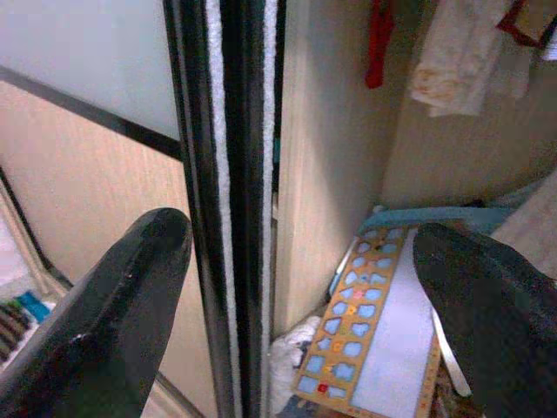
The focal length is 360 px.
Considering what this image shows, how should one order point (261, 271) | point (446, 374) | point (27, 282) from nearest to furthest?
point (261, 271)
point (446, 374)
point (27, 282)

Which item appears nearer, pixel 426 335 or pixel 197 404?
pixel 426 335

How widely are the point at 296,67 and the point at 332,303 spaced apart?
1.450 feet

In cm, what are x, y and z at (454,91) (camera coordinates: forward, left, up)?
(46.5, -22.8, 15.6)

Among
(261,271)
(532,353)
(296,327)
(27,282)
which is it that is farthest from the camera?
(27,282)

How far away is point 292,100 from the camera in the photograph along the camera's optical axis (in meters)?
0.408

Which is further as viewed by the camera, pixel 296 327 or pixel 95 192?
pixel 296 327

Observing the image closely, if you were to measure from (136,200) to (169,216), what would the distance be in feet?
1.240

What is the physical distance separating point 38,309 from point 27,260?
0.140 meters

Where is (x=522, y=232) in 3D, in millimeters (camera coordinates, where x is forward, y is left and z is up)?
(508, -346, -32)

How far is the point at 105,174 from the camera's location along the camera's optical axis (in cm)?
46.2

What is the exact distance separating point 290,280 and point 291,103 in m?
0.285

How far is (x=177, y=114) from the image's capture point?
0.277 metres

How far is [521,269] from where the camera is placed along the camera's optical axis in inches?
2.70

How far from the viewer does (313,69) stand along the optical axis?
39.7 cm

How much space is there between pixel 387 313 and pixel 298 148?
337 millimetres

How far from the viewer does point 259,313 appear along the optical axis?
1.427 ft

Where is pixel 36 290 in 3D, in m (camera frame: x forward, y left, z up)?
(1.010, 0.706, -0.232)

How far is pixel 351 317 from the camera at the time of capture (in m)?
0.622

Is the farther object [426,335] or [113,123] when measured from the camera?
[426,335]

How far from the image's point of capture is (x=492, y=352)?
0.069 m

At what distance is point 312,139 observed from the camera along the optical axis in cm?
45.2

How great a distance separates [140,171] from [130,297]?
361mm
